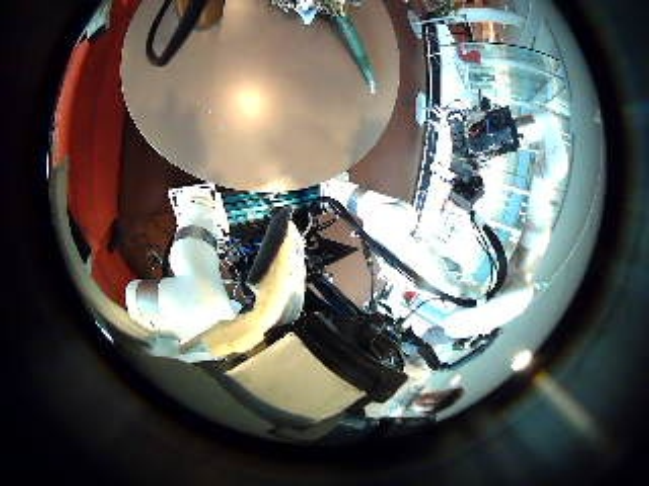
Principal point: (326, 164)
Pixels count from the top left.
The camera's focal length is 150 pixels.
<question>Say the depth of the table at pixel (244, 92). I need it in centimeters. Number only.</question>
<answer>27.9</answer>
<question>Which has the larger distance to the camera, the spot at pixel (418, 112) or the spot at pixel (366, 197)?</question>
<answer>spot at pixel (418, 112)</answer>
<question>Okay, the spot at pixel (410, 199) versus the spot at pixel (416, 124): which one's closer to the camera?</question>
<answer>spot at pixel (416, 124)</answer>
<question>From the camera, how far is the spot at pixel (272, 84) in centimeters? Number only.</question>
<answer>31.0</answer>
